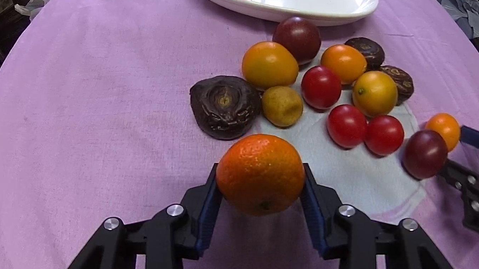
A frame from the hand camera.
Suppose two copies of the red cherry tomato at (347, 123) slid sideways at the same speed in opposite directions. Which way, right or left, is the one that exits the photo first going?
right
Facing the camera, which way do I nudge the orange at (260, 176) so it gets nearer the red cherry tomato at (347, 123), my left or right?
left
If this scene were split into depth-ordered layers for compositing, would the layer for the orange at (260, 176) sit above the layer for the red cherry tomato at (347, 123)?
yes
Using screen coordinates where y increases downward, is the dy needed to move a cursor from the red cherry tomato at (347, 123) to the orange at (260, 176) positive or negative?
positive
Which side of the photo, bottom or top, should a crop start from so that the orange at (260, 176) disappears before the red cherry tomato at (347, 123)?
bottom
Would the lens need a shorter focus distance for the red cherry tomato at (347, 123) than for the orange at (260, 176)?
no
